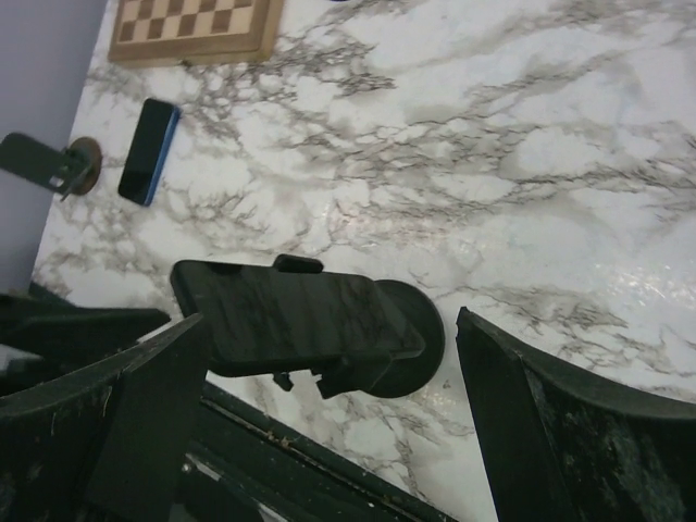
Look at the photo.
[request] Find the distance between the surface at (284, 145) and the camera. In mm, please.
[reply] 497 mm
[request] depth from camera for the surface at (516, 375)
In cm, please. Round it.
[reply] 9 cm
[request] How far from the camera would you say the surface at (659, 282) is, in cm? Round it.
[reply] 33 cm
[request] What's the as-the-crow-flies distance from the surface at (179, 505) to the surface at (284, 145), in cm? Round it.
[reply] 45 cm
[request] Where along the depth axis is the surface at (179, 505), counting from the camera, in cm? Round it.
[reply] 51 cm
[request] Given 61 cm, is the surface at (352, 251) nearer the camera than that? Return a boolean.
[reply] true
